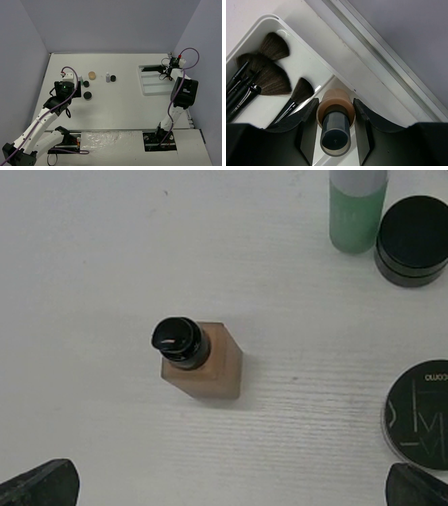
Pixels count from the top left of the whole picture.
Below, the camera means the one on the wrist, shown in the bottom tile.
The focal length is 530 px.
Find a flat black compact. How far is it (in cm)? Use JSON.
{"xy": [443, 417], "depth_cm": 28.7}
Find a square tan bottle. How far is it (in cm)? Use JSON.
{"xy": [209, 367], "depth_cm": 26.9}
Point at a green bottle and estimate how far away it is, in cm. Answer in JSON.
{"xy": [359, 173], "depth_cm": 24.8}
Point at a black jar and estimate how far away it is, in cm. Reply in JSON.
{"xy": [416, 239], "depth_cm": 29.8}
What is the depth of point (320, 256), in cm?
33.7
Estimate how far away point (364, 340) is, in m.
0.33
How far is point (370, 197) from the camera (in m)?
0.27
